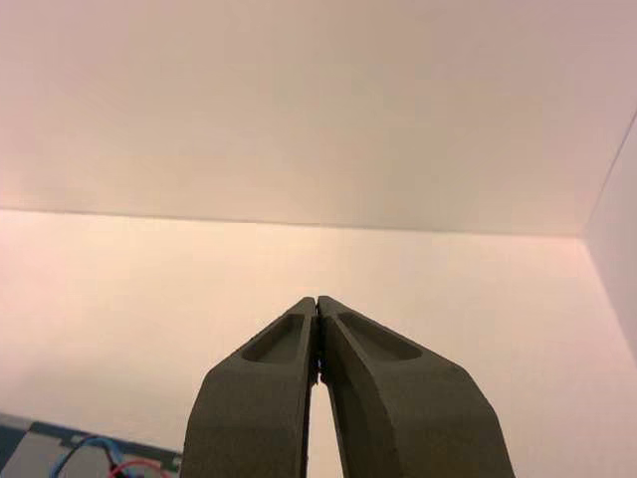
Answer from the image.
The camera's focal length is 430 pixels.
<question>distance from camera to the point at column 479, row 404?</question>
<answer>7.3 centimeters</answer>
<question>the depth at the point at column 73, row 292?</question>
<answer>60.6 centimeters</answer>
<question>Report the point-to-point distance between the point at column 73, row 292 and the point at column 11, row 393.</question>
<answer>16.0 centimeters</answer>
<question>What's the depth to the point at column 484, row 448?</question>
<answer>7.1 centimeters</answer>
<question>Give me the depth of the point at column 520, row 177.</question>
<answer>58.2 centimeters</answer>
<question>What's the depth to the point at column 441, row 115?</question>
<answer>53.8 centimeters</answer>
